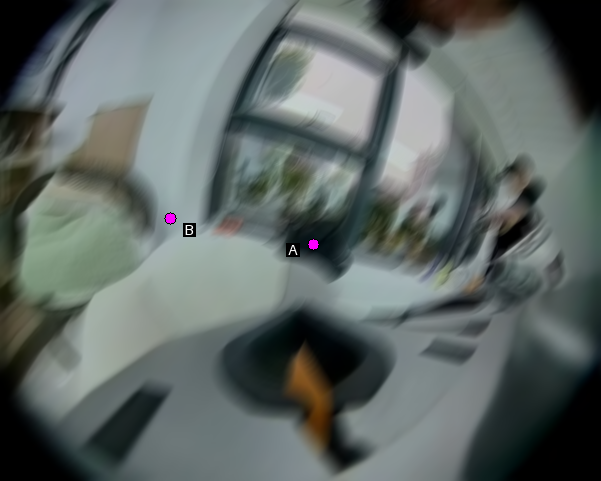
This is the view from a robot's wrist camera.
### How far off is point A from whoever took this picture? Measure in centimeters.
about 60.8 cm

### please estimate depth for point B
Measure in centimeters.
about 48.9 cm

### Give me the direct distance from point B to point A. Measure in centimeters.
about 64.3 cm

